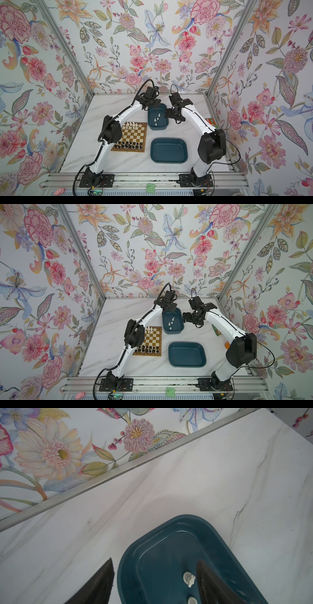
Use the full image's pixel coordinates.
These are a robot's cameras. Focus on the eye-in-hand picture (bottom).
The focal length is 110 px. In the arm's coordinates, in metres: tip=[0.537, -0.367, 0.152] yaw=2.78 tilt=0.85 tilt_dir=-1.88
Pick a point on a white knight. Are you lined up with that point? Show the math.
White knight: at (189, 578)
Going straight down, the gripper lands at: (157, 557)
Offset right in the image ≈ 0.055 m
Offset up in the image ≈ -0.030 m
Image right, in the arm's axes = (cos(yaw), sin(yaw)) = (cos(2.78), sin(2.78)) = (-0.935, 0.354)
Image up, in the arm's axes = (-sin(yaw), cos(yaw)) = (-0.354, -0.935)
Move = offset right · image right + offset up · image up = 0.055 · (-0.935, 0.354) + (-0.030) · (-0.354, -0.935) = (-0.041, 0.048) m
New position = tip + move = (0.537, -0.367) + (-0.041, 0.048) = (0.496, -0.319) m
Distance to move = √((-0.041)² + 0.048²) = 0.063 m
Lined up (within 0.02 m)? 0.063 ≥ 0.02, so no
